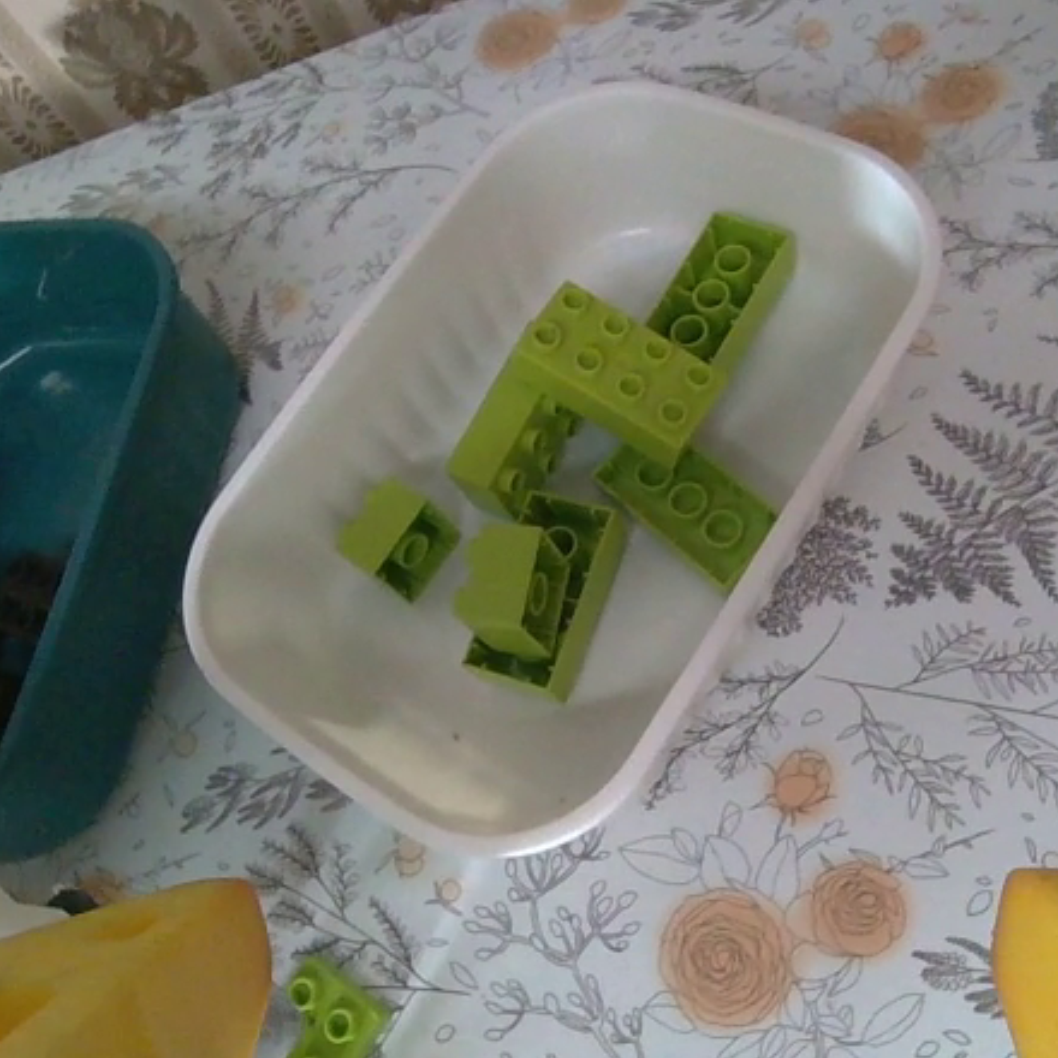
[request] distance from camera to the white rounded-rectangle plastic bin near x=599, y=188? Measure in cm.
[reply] approx. 35.2 centimetres
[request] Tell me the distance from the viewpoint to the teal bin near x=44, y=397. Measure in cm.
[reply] approx. 41.5 centimetres
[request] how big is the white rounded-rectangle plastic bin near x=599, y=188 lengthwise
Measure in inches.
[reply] approx. 9.7 inches
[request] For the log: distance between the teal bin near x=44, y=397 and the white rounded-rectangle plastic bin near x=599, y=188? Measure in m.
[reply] approx. 0.266 metres
